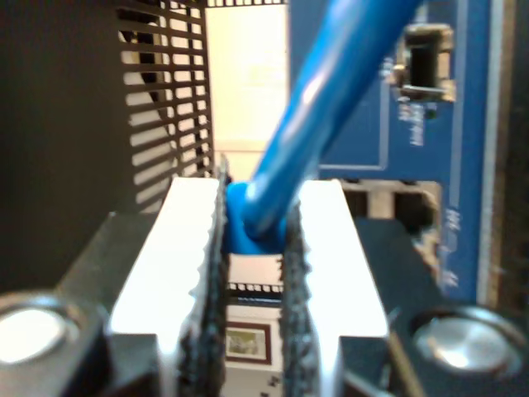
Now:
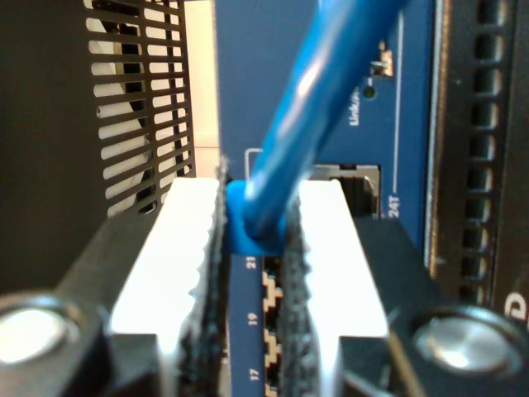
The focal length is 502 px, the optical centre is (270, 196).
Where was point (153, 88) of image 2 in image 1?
[177, 96]
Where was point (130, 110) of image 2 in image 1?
[157, 118]
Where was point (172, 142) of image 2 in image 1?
[194, 149]
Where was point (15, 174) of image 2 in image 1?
[56, 182]
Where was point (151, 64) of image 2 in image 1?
[176, 73]
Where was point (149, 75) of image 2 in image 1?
[174, 84]
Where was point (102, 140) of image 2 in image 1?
[133, 147]
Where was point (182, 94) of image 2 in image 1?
[203, 102]
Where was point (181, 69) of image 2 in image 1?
[202, 77]
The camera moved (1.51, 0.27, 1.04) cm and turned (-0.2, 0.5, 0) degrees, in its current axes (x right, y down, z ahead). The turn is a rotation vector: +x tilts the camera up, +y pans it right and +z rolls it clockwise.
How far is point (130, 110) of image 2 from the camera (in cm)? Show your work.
Same point in image 1: (157, 118)
Lens distortion: small
With the camera's turn undone = (157, 118) rotated by (0.2, -0.5, 0) degrees = (152, 116)
Disparity in x = 152 - 130 = 22 px
Pixels from centre = 152 - 270 = -118 px
Depth = (focal length * move right - pixels from centre * move ahead) / disparity = (502 * 1.51 - (-118) * 1.04) / 22 = (758.02 - (-122.72)) / 22 = 880.74 / 22 = 40.0 cm
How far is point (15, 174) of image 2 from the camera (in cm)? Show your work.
Same point in image 1: (56, 182)
Lens distortion: small
With the camera's turn undone = (56, 182) rotated by (0.2, -0.5, 0) degrees = (51, 180)
Disparity in x = 51 - 15 = 36 px
Pixels from centre = 51 - 270 = -219 px
Depth = (focal length * move right - pixels from centre * move ahead) / disparity = (502 * 1.51 - (-219) * 1.04) / 36 = (758.02 - (-227.76)) / 36 = 985.78 / 36 = 27.4 cm
